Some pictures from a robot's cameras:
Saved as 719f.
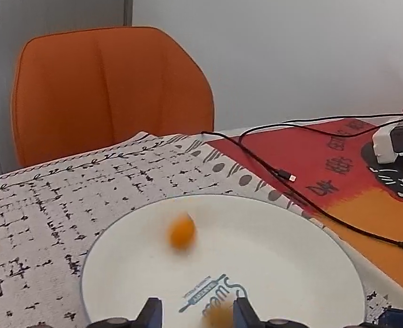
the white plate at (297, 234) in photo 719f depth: 30.0 cm
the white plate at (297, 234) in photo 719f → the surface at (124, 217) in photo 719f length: 15.2 cm
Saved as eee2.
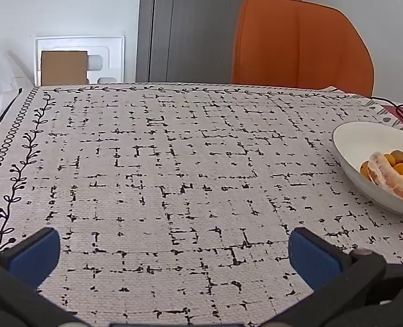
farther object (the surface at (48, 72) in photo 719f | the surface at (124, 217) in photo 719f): The surface at (48, 72) in photo 719f
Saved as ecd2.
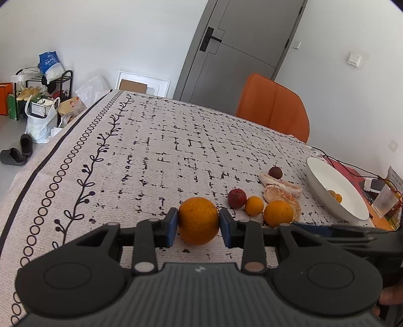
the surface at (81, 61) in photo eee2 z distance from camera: 163.9 cm
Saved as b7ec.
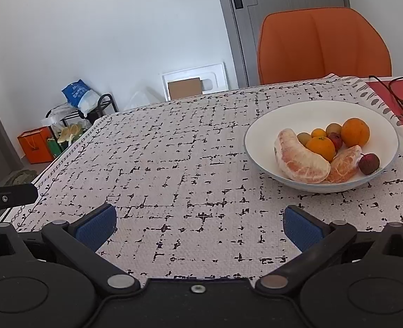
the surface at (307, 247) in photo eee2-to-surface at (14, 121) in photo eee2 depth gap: 31.5 cm
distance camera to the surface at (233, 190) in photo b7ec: 32.1 cm
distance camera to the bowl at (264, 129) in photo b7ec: 37.0 cm
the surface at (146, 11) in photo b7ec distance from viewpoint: 158.9 cm
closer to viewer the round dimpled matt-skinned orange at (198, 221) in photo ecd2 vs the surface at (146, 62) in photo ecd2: The round dimpled matt-skinned orange at (198, 221) in photo ecd2
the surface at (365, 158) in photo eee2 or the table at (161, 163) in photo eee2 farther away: The surface at (365, 158) in photo eee2
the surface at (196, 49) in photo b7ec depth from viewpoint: 171.4 cm
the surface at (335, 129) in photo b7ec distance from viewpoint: 32.7 cm
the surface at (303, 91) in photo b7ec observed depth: 51.5 cm
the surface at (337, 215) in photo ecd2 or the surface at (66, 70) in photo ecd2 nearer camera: The surface at (337, 215) in photo ecd2
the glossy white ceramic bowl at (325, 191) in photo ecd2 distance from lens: 28.3 cm
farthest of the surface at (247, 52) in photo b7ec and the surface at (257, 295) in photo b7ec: The surface at (247, 52) in photo b7ec
